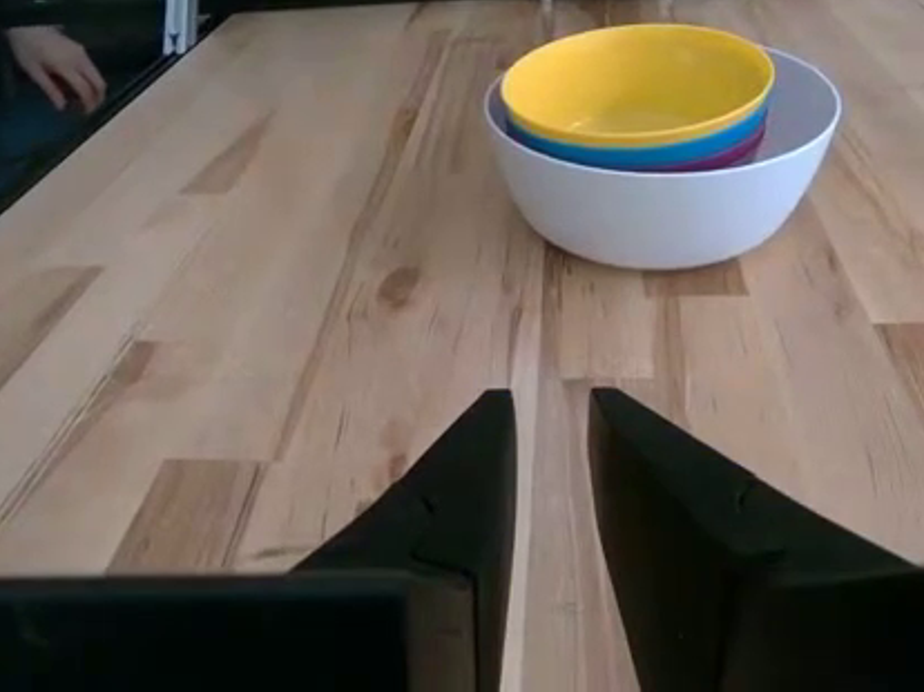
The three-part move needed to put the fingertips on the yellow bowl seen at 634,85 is 6.8 centimetres right, 2.4 centimetres up and 29.4 centimetres forward.
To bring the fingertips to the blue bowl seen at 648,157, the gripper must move 5.5 centimetres right, 0.5 centimetres up and 19.3 centimetres forward.
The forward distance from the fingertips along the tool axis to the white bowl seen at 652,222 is 19.8 centimetres.
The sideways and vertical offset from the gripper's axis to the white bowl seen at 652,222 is 6.0 centimetres right and 2.3 centimetres down.
